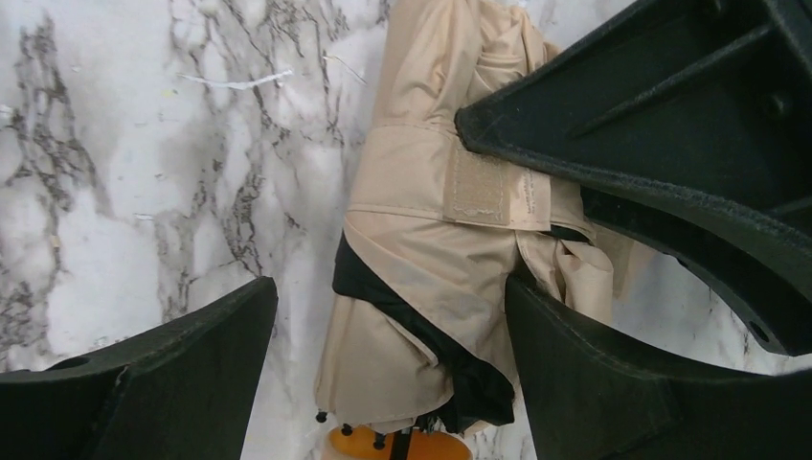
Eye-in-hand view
The gap between the jaw tips and the fabric at (452, 211) is about 41 mm.
